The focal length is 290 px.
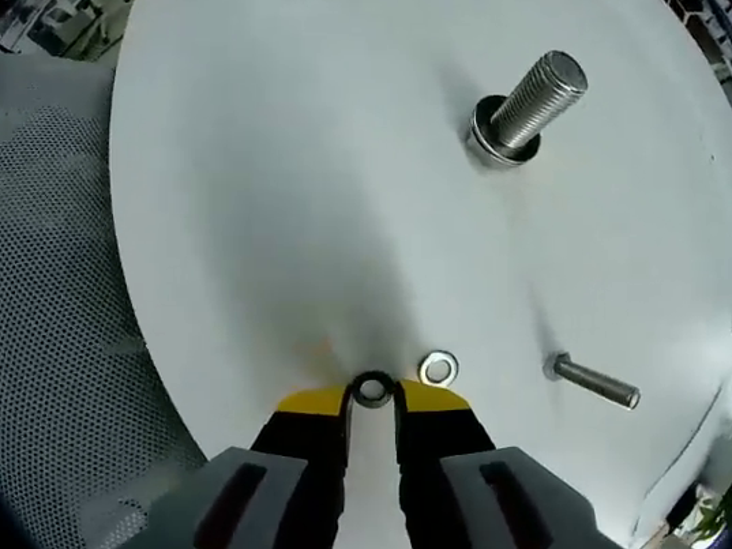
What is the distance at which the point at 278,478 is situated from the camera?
0.05 metres

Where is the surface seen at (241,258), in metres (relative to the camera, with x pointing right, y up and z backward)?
(-0.057, 0.007, -0.124)

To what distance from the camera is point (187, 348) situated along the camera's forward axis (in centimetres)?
12.5

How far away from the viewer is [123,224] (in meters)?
0.12

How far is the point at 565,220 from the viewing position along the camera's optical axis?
4.91 inches

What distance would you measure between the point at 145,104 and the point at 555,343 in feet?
0.95

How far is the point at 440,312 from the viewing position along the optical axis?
12.5cm

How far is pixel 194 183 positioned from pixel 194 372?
0.10m

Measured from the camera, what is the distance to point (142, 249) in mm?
124

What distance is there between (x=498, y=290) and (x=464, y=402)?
0.198ft

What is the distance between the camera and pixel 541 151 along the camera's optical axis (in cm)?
12.4

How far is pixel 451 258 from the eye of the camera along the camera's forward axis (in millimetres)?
125

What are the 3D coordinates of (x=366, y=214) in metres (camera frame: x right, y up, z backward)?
(0.000, 0.026, -0.124)

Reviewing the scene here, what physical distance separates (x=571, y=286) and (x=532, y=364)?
4.6cm

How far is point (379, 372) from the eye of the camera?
12.4 cm

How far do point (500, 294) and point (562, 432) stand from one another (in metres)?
0.11

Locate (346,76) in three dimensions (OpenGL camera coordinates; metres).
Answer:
(-0.010, 0.102, -0.123)

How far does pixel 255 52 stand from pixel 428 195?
13.4cm
